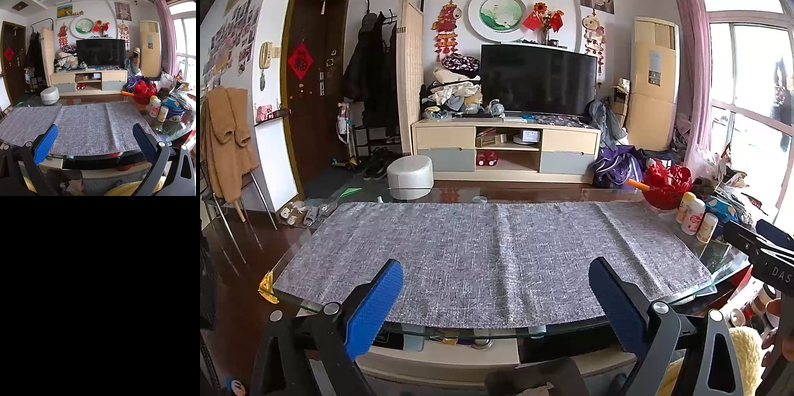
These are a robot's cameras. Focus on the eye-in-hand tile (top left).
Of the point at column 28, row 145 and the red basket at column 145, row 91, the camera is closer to the point at column 28, row 145.
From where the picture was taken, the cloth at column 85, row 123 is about 0.48 m away.
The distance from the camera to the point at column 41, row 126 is 0.44 m.
